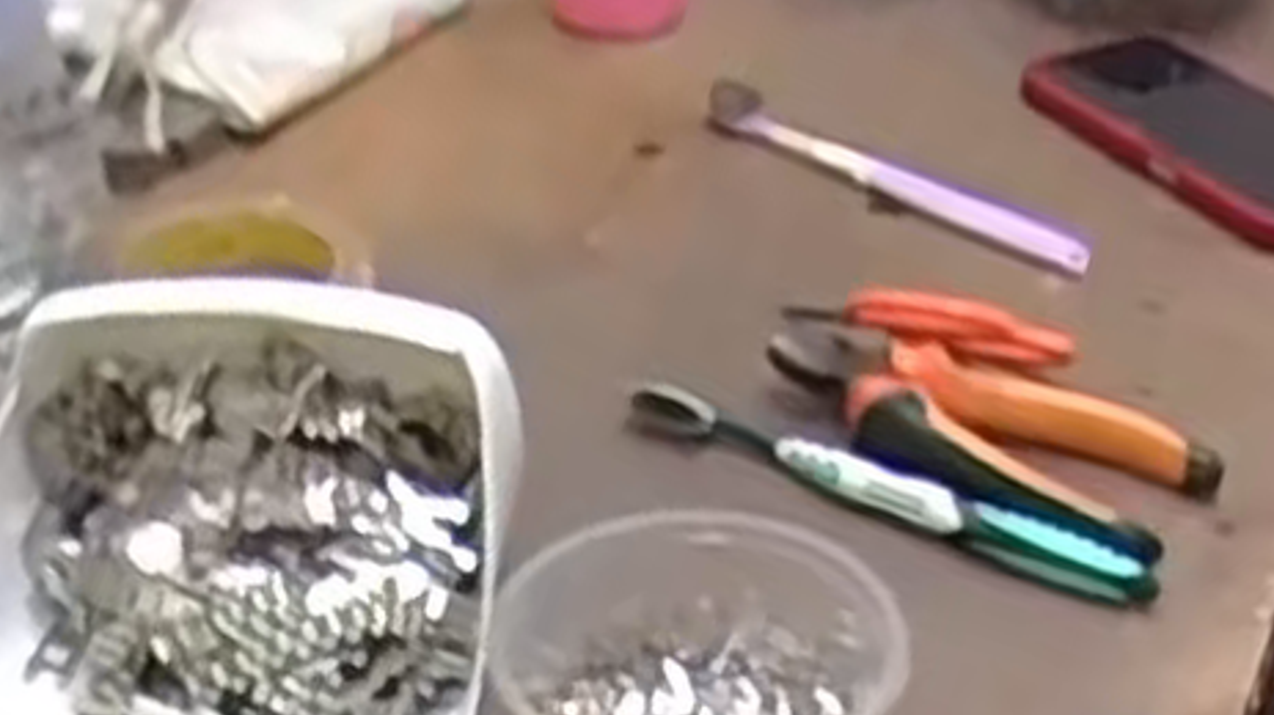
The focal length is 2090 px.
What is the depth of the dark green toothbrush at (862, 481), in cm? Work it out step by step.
Opposite edges: (628, 400), (1158, 595)
Physical span across the view ≈ 18.0 cm
Apparent span = √((1158 - 628)² + (595 - 400)²) = 565 px
Distance from the camera = focal length · physical span / apparent span = 2090 · 18.0 / 565 = 66.6 cm
